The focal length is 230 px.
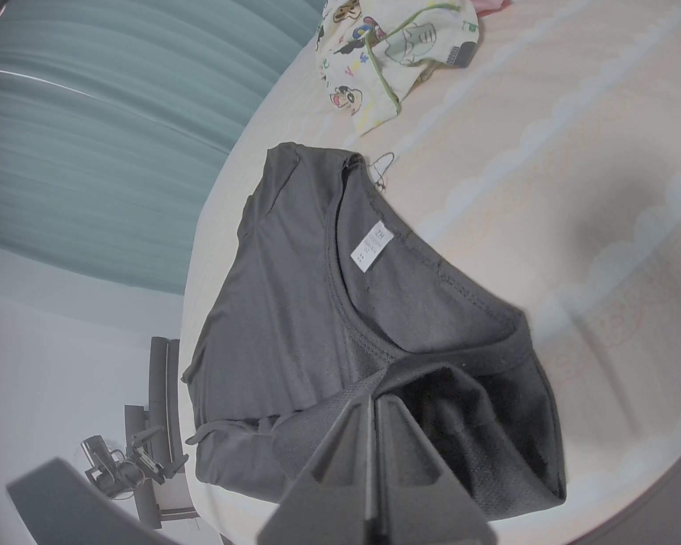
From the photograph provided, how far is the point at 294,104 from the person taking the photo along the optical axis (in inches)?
17.34

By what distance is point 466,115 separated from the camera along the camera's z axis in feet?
0.40

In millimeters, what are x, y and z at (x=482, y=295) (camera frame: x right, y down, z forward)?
(66, 11, 94)

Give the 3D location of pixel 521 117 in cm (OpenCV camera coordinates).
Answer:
(10.4, -9.4, 9.4)

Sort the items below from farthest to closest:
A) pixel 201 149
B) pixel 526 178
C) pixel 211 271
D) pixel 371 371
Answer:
pixel 201 149 → pixel 211 271 → pixel 371 371 → pixel 526 178

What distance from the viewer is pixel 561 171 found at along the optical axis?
0.248ft

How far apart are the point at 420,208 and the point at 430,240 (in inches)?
0.95

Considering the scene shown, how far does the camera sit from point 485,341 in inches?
3.44

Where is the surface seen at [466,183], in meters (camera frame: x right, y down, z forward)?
(0.071, -0.052, 0.115)

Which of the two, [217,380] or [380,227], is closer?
[380,227]

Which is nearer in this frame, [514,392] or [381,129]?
[514,392]

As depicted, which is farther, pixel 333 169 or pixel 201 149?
pixel 201 149

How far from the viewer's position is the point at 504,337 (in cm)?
8.1

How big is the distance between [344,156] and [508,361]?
198mm

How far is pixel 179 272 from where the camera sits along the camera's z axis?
6.923 feet

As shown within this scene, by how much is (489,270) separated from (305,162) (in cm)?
22.7

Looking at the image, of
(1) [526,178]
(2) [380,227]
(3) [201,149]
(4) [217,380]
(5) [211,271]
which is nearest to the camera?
(1) [526,178]

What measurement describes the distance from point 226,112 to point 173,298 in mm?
1927

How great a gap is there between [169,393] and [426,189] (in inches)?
95.02

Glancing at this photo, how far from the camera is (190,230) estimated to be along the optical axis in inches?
70.39

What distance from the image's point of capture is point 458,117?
0.13m

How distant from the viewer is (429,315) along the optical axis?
0.368 ft

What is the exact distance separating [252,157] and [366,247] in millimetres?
584
